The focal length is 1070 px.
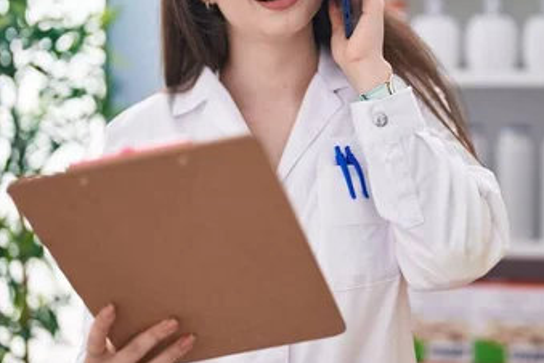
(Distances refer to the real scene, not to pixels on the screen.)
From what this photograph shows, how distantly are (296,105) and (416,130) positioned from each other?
27cm

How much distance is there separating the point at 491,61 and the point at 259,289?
82.4 inches

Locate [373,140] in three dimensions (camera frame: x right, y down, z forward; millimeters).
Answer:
(153, -62, 1624)

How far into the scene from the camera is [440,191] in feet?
5.31

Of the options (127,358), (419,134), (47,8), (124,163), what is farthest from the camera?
(47,8)

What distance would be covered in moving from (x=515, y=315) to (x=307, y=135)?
165cm

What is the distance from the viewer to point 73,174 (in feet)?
3.78

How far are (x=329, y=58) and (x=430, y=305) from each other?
1536 mm

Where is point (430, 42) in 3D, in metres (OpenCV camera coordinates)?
(0.48, -0.42, 3.24)

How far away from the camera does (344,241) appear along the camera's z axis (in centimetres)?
170

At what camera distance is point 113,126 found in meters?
1.84

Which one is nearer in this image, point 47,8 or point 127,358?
point 127,358

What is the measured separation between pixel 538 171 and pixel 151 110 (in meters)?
1.85

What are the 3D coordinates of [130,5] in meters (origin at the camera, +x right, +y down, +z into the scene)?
(-0.52, -0.64, 3.96)

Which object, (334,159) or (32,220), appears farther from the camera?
(334,159)

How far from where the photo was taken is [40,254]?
3327 millimetres

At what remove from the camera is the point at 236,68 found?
6.10 ft

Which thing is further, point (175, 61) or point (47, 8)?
point (47, 8)

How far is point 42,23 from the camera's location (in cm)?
332

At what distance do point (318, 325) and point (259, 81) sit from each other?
0.63m

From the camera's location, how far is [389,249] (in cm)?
174

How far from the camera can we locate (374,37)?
5.53 ft

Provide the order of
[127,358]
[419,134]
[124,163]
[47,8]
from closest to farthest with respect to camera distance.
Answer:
[124,163] → [127,358] → [419,134] → [47,8]
